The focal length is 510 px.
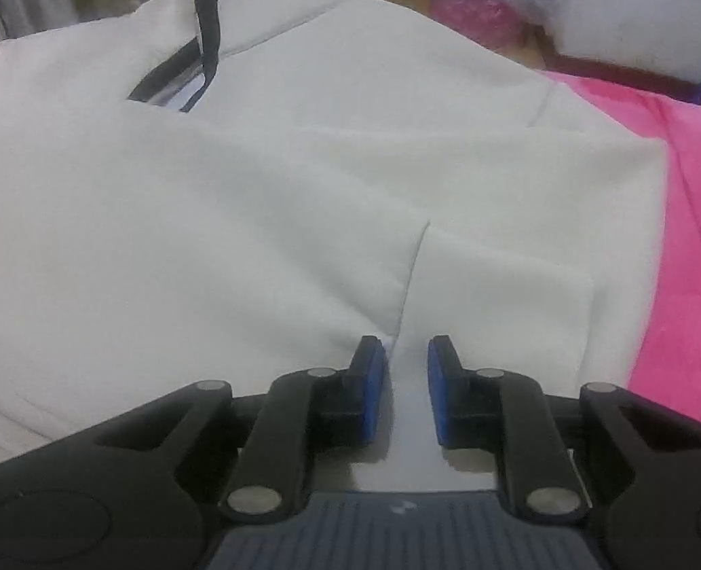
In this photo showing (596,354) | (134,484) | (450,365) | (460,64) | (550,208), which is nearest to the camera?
(134,484)

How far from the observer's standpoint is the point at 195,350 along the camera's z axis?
16.5 centimetres

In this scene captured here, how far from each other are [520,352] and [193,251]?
12.4cm

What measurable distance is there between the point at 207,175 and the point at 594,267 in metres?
0.158

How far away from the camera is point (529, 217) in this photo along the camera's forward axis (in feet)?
0.615

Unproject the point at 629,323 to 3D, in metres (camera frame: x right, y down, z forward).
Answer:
(0.096, 0.015, 0.158)

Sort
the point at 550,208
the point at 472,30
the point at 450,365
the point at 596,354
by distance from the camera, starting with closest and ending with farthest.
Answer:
1. the point at 450,365
2. the point at 596,354
3. the point at 550,208
4. the point at 472,30

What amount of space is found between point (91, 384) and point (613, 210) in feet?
0.682

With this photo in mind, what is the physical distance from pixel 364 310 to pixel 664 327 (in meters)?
0.113

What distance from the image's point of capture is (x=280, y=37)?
0.255m

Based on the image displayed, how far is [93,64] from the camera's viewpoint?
11.34 inches

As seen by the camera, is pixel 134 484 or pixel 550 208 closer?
pixel 134 484

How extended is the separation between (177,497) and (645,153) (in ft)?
0.735

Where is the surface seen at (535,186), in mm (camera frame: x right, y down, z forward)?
(75, -40, 195)

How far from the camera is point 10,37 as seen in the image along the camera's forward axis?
1.227 metres

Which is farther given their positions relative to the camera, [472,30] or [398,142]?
[472,30]

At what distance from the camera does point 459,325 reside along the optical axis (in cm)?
15.9

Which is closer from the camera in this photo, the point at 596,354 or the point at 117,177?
the point at 596,354

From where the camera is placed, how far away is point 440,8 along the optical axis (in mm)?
1269

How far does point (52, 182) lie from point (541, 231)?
0.223 metres

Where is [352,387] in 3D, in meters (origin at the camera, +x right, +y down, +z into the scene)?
(0.000, 0.020, 0.098)

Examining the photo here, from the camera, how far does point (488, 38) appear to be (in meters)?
1.229

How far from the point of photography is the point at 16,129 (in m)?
0.237
